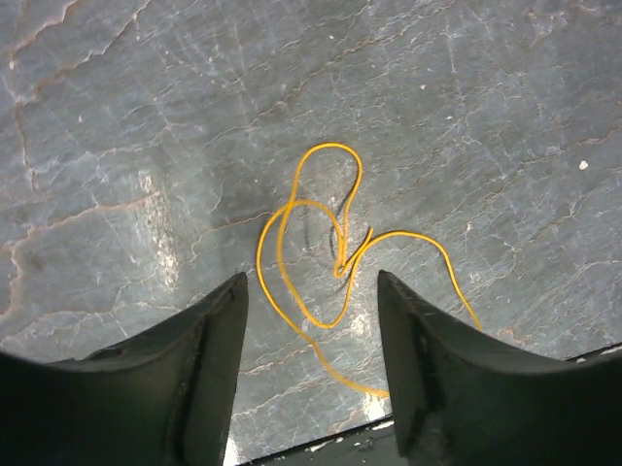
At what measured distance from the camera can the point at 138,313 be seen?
0.22 m

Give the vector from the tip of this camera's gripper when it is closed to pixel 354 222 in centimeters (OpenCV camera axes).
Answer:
(2.5, -2.6, 8.8)

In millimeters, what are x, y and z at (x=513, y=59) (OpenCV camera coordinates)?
(126, -112, 242)

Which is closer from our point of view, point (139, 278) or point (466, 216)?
point (139, 278)

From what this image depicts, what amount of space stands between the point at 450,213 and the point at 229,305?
0.18 metres

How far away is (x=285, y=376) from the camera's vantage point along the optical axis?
0.24 metres

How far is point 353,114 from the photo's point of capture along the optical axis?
22.5cm

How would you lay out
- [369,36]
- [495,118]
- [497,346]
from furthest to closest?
[495,118], [369,36], [497,346]

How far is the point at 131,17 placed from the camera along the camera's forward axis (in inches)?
7.53

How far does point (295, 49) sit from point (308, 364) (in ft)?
0.63

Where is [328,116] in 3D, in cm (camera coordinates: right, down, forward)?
(0.7, -6.8, 22.2)

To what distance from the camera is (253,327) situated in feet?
0.77

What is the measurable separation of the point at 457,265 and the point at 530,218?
0.06 m

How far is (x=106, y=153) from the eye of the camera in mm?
200

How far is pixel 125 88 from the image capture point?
19.6 cm

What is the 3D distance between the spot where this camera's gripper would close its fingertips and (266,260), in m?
0.09

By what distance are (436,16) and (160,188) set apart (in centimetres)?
19.0

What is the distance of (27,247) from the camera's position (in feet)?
0.65

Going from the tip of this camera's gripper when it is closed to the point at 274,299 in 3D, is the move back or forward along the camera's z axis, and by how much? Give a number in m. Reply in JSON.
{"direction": "forward", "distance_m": 0.085}

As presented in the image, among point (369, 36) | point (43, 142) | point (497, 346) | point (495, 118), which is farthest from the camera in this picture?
point (495, 118)

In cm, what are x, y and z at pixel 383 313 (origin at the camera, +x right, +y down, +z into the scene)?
(2.4, 2.9, 13.9)

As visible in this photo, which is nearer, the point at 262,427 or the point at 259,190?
the point at 259,190

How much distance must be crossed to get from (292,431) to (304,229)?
137 millimetres

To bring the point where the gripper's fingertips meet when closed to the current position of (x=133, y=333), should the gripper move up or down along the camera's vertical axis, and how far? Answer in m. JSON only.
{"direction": "down", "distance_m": 0.038}

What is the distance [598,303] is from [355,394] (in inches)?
8.01

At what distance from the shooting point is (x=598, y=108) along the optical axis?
0.26 metres

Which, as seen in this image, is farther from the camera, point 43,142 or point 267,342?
point 267,342
